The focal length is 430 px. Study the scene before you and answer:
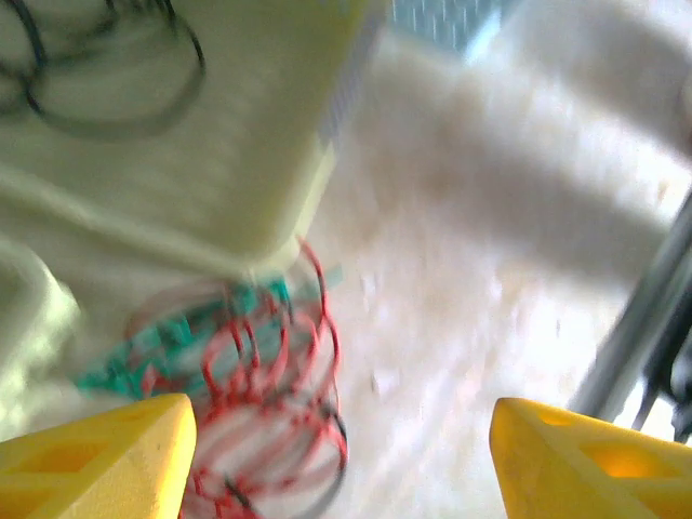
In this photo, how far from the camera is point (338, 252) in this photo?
0.26 meters

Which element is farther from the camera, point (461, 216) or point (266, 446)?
point (461, 216)

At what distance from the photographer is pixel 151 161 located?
0.24 metres

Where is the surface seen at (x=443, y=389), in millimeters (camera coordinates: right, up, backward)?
(61, -74, -247)

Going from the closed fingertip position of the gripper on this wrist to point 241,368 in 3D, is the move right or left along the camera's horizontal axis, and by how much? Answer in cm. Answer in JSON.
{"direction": "left", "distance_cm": 5.3}

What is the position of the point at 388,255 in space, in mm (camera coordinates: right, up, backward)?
(31, 4, -261)

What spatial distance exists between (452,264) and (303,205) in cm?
10.0

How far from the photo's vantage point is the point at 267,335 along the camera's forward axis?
0.23 m

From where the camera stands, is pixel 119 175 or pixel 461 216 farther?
pixel 461 216

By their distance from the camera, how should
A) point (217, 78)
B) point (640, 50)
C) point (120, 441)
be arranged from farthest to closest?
point (640, 50) > point (217, 78) > point (120, 441)

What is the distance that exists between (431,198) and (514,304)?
85 mm

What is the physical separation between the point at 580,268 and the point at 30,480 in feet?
1.01

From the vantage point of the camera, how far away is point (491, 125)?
30.1 cm

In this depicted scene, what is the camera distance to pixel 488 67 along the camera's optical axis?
1.029 feet

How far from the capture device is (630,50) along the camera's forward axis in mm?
349

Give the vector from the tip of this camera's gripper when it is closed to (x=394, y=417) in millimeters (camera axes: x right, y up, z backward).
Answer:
(30, -52, -143)

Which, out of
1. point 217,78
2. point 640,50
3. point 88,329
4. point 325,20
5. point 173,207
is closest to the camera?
point 88,329

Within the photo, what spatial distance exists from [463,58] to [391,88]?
66 mm

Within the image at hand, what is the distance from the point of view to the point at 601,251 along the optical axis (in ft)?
0.96

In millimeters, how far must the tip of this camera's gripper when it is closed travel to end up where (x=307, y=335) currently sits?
146

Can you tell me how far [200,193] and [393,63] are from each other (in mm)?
163

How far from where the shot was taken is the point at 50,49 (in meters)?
0.24

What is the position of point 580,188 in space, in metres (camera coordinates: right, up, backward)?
(0.173, 0.053, -0.303)

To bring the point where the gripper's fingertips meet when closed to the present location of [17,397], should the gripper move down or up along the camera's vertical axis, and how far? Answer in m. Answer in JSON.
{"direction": "down", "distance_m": 0.019}

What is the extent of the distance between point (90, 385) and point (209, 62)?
19.9cm

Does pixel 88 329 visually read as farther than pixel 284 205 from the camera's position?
No

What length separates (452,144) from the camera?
0.953 feet
